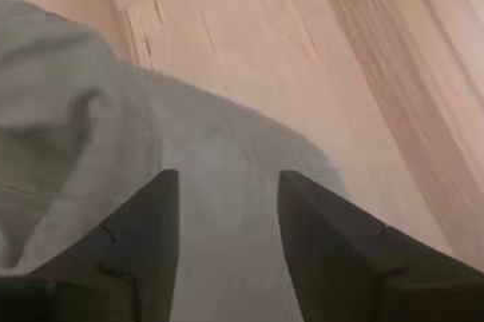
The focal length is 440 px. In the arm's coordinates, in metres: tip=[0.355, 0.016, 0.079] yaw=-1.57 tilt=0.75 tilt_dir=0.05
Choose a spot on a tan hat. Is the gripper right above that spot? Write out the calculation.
Tan hat: pixel (63, 106)
Going straight down, the gripper lands at: (226, 233)
Offset right in the picture ≈ -0.061 m
Offset up in the picture ≈ 0.040 m
Picture right, in the arm's axes = (cos(yaw), sin(yaw)) = (cos(-1.57), sin(-1.57)) = (0.001, -1.000)
Picture up, in the arm's axes = (-sin(yaw), cos(yaw)) = (1.000, 0.001)
Move = offset right × picture right + offset up × picture up = -0.061 × (0.001, -1.000) + 0.040 × (1.000, 0.001) = (0.040, 0.061) m
Goal = tip + move = (0.355, 0.016) + (0.040, 0.061) = (0.395, 0.077) m
Length of the move = √(0.040² + 0.061²) = 0.073 m
Lined up (within 0.02 m)? 0.073 ≥ 0.02, so no
